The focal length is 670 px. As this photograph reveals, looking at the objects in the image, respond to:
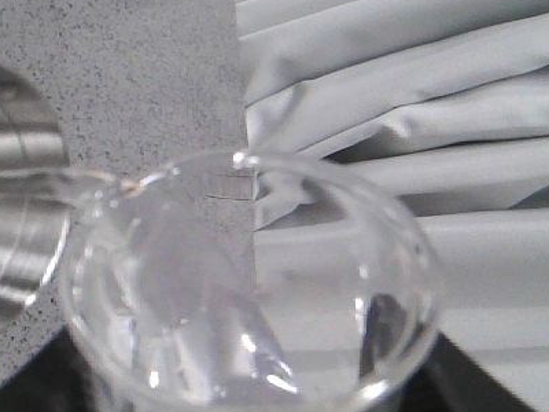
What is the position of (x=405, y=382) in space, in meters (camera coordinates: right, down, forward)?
(0.019, 0.025, 0.099)

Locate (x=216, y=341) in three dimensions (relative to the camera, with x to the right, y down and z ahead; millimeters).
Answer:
(-11, 25, 125)

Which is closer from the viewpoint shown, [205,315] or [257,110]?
[205,315]

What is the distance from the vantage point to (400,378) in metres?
0.100

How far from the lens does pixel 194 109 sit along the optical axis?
0.509 meters

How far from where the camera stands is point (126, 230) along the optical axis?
102 mm

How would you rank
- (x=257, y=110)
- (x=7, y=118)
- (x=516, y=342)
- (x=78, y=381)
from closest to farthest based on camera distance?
(x=78, y=381)
(x=7, y=118)
(x=516, y=342)
(x=257, y=110)

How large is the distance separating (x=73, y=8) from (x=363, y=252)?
28.0 cm

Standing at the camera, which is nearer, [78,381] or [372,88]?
[78,381]

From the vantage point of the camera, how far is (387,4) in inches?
21.24

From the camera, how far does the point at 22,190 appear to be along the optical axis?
12.2 cm

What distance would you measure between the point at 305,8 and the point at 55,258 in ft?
1.618

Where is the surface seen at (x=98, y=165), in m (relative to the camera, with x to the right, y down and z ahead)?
(-0.103, -0.024, 0.389)

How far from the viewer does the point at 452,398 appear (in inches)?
3.32

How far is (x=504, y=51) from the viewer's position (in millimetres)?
503

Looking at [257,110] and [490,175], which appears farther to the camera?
[257,110]

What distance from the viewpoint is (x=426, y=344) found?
98mm

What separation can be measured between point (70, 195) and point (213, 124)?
1.375 feet

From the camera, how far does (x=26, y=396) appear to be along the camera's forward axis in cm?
8.3

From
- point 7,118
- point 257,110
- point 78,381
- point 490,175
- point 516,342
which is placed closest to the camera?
point 78,381

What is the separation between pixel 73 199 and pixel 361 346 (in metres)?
0.063

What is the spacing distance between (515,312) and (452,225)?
0.089m

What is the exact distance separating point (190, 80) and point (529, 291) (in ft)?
1.011
